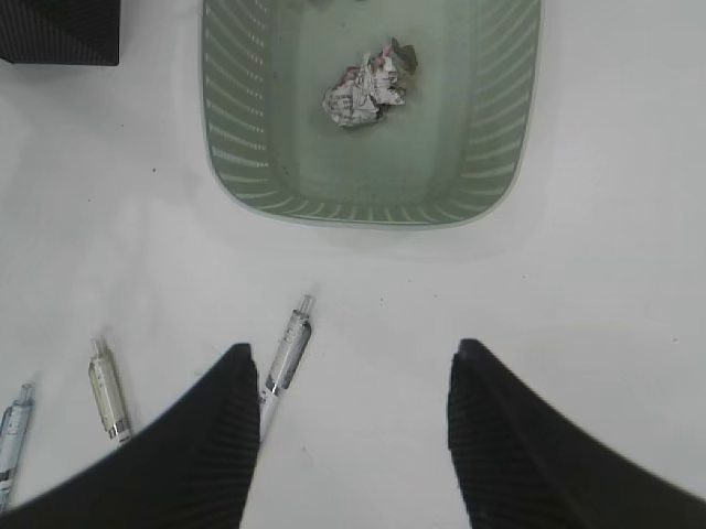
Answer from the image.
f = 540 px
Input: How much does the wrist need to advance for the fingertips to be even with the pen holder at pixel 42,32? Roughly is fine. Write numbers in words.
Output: Twenty-one centimetres.
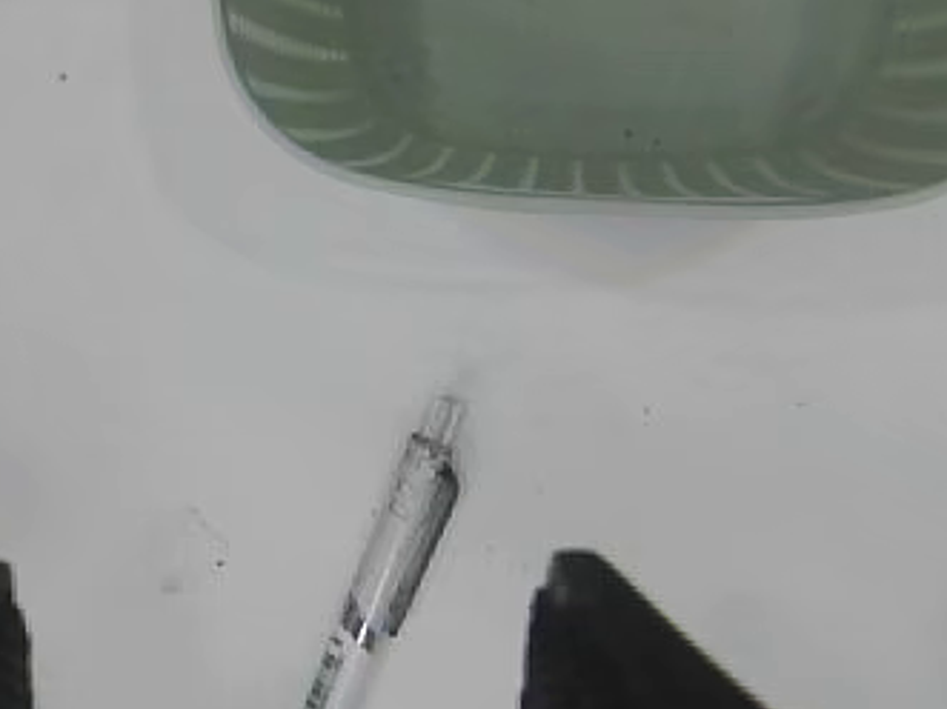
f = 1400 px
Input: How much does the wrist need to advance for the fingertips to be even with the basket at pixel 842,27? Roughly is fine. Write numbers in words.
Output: Twenty-one centimetres.
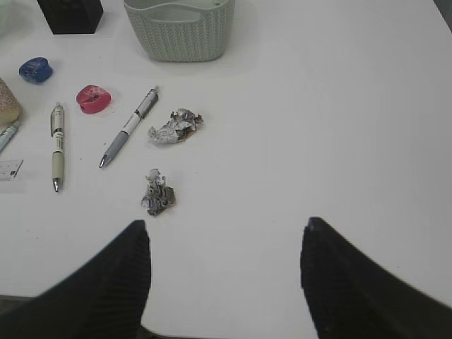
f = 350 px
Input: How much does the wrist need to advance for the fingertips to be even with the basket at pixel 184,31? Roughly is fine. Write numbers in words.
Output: Forty centimetres.
